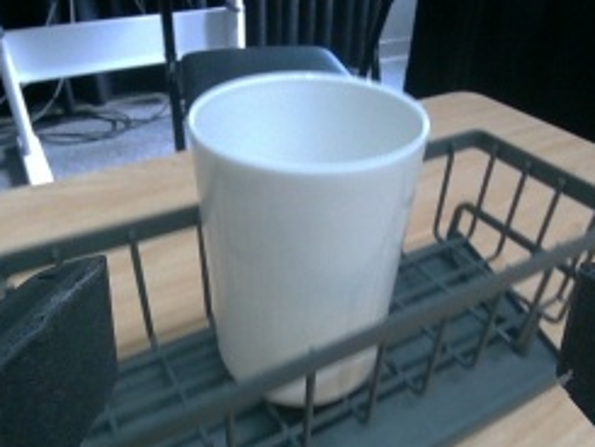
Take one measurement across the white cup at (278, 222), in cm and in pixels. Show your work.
Actual span ≈ 6.1 cm
Endpoints: (205, 233), (409, 204)
Apparent span = √((409 − 205)² + (233 − 204)²) = 206 px
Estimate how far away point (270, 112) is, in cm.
18.8
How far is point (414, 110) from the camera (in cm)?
16.5
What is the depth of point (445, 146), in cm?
25.9
